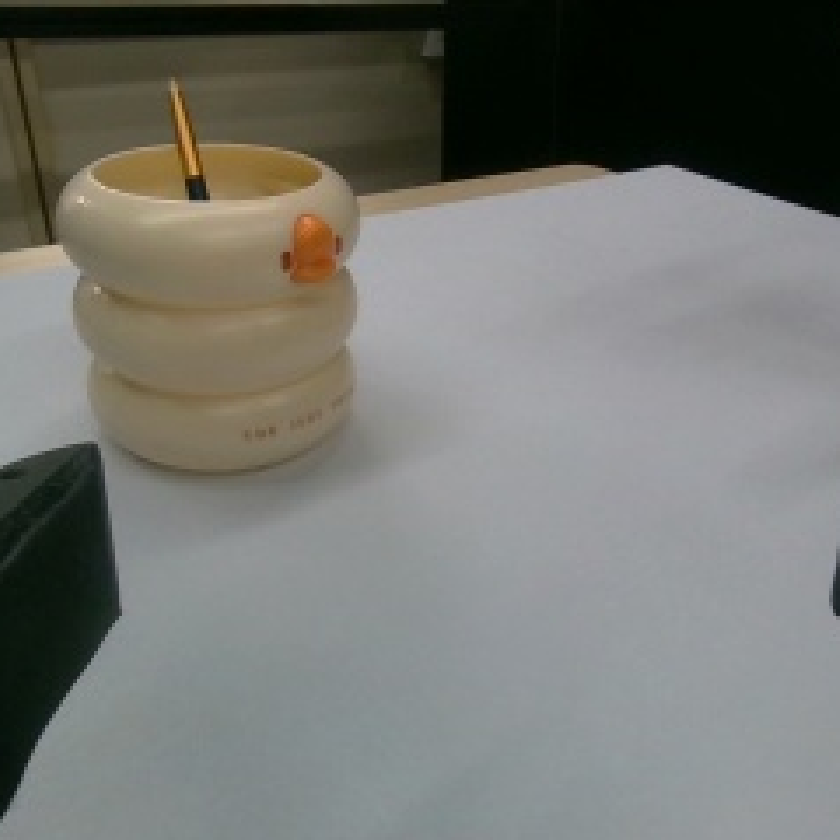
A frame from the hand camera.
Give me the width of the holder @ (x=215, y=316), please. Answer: about 9.6 cm
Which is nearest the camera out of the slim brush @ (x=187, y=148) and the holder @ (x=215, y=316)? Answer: the holder
